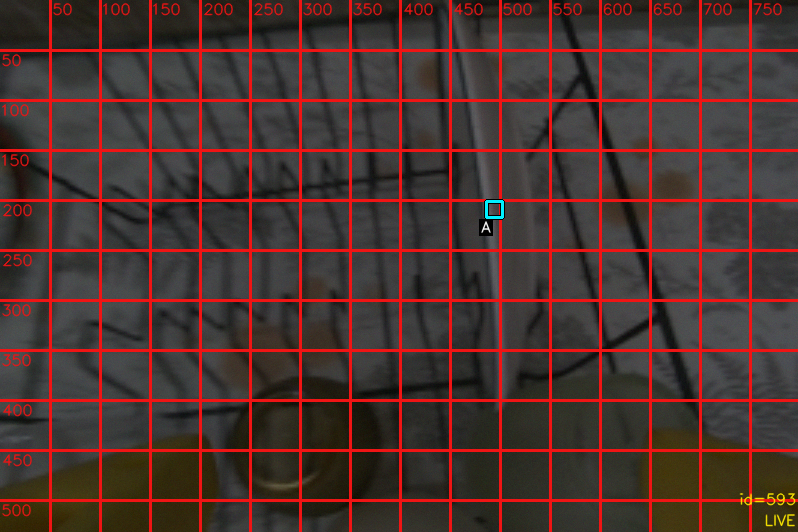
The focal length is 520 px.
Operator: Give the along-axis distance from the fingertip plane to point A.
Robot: Roughly 0.092m.
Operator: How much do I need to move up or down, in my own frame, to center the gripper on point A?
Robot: Up: 0.015m.
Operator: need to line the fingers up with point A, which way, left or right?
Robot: Right.
